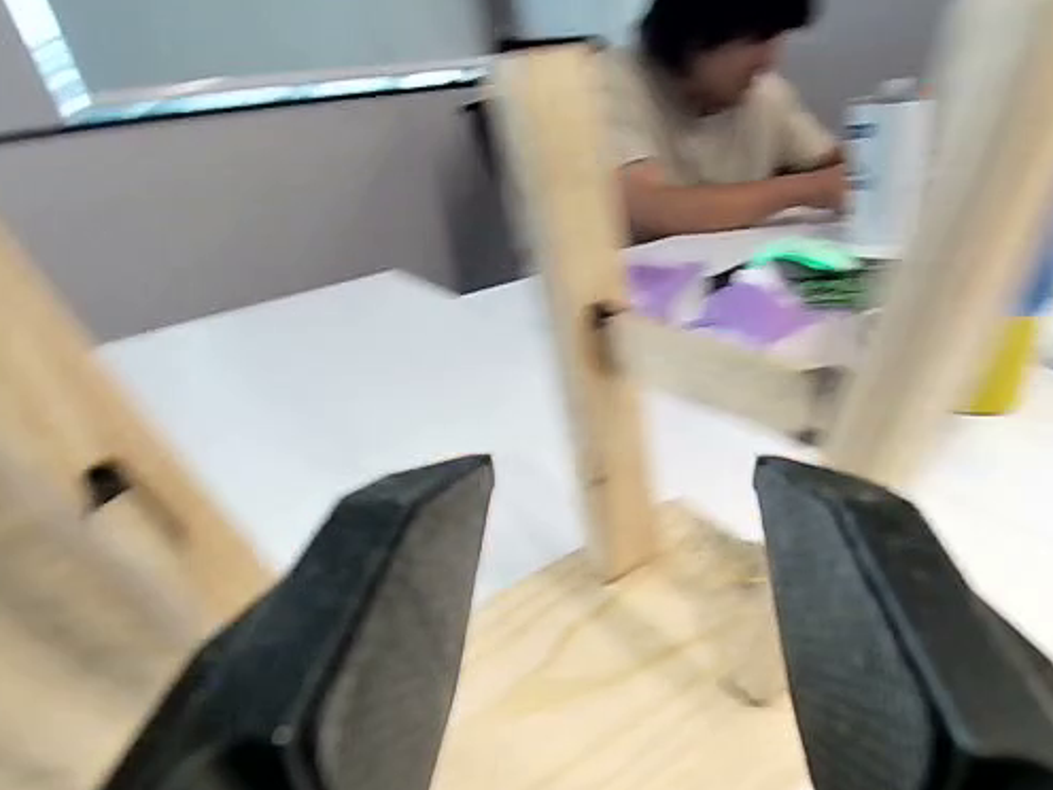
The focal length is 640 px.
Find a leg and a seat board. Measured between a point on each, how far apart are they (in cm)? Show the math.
Leg: pixel (574, 311), depth ≈ 23.5 cm
Seat board: pixel (597, 716), depth ≈ 25.8 cm
Difference in the image plane ≈ 15.8 cm
Depth difference = 25.8 - 23.5 = 2.3 cm
Straight-line distance = sqrt(difference in the image plane^2 + depth difference^2) = sqrt(15.8^2 + 2.3^2) = 16.0 cm
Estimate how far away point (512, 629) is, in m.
0.306
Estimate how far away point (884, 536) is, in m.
0.067
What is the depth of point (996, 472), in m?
0.393
